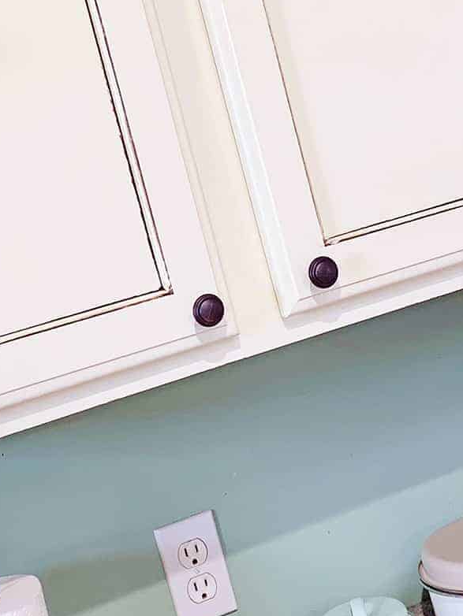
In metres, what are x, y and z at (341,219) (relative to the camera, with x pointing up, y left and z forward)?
(0.09, -0.11, 1.14)

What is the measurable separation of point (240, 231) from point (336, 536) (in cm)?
55

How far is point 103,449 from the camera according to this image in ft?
4.52

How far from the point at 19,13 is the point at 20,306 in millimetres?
270

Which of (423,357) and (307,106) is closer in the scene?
(307,106)

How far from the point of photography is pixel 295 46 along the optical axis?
3.68 ft

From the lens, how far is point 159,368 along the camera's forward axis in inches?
42.6

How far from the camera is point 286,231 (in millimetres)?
1108

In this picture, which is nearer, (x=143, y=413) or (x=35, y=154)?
(x=35, y=154)

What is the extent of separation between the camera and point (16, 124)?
1.01 meters

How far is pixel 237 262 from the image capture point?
111cm

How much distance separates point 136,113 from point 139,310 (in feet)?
0.61

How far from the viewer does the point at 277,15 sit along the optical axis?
3.65 ft

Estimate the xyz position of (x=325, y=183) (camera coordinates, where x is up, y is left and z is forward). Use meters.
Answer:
(0.13, -0.09, 1.13)

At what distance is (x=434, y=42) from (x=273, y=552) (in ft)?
2.22

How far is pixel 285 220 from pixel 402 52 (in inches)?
9.0

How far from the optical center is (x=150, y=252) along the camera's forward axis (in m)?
1.06

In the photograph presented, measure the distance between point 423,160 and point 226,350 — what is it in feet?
0.96

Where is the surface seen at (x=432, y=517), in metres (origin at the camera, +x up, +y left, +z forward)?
(-0.29, -0.27, 1.56)

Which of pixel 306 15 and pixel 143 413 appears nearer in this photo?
pixel 306 15

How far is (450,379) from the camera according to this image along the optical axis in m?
1.59
